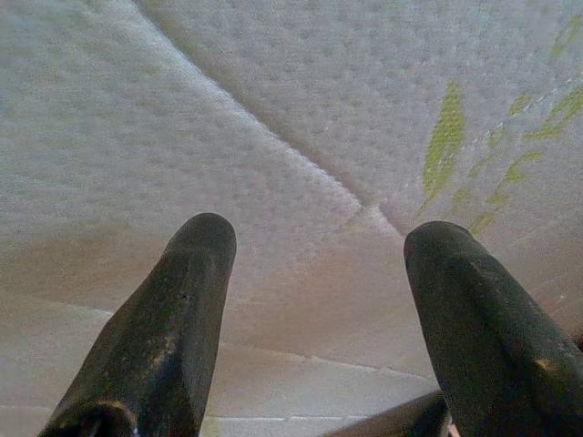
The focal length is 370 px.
In the real scene, the point at 506,71 and the point at 246,76 are separated by 8.1 cm, point to point.
The point at 494,74 is at a depth of 11.2 cm.
As far as I can tell, the point at 33,17 is 6.9 cm from the camera.
Depth-wise, of the point at 506,71 and the point at 256,26, the nearer is the point at 256,26.
The point at 77,177 has a depth from the camera of 9.4 cm.
The scene depth at the point at 277,94 is 9.5 cm.
Relative to the camera, the point at 246,76 sits at a depth of 9.0 cm.
